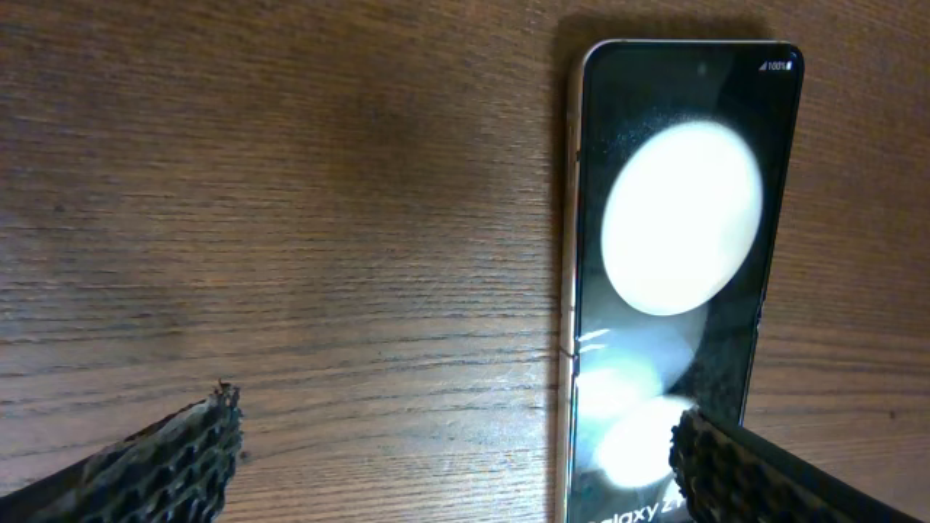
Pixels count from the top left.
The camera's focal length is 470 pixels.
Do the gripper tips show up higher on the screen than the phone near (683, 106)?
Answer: No.
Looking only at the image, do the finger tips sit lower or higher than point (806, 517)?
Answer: The finger tips are higher in the image.
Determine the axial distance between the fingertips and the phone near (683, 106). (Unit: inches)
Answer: 2.3 in along the approach axis.
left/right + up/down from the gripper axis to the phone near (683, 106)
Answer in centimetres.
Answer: It's 5.9 cm right and 5.5 cm up.
